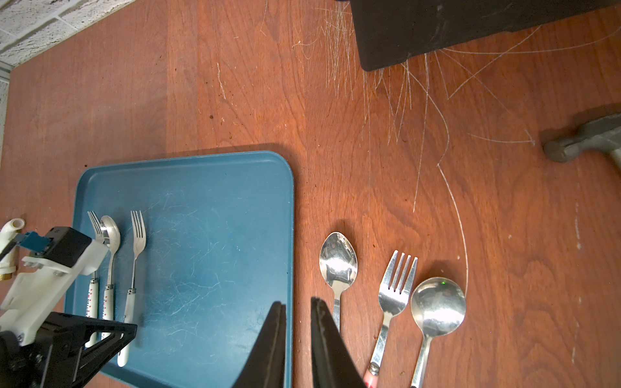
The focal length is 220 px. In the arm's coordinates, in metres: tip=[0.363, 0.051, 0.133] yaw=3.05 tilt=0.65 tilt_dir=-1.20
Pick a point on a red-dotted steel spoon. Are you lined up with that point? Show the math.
Red-dotted steel spoon: at (110, 234)
Spot straight below the gripper: (303, 315)
Error right in the image ≈ -0.326 m
Error up in the image ≈ 0.016 m
Image right, in the arm's axes = (cos(yaw), sin(yaw)) = (cos(3.05), sin(3.05)) = (-0.996, 0.091)
Image up, in the arm's axes = (-sin(yaw), cos(yaw)) = (-0.091, -0.996)
Move = error right * image right + error up * image up = -0.326 * (-0.996, 0.091) + 0.016 * (-0.091, -0.996) = (0.323, -0.046) m
Goal = tip + move = (0.363, 0.051) + (0.323, -0.046) = (0.686, 0.005) m
Length of the move = sqrt(0.323^2 + (-0.046)^2) = 0.326 m
Lined up (within 0.02 m)? 0.326 >= 0.02, so no
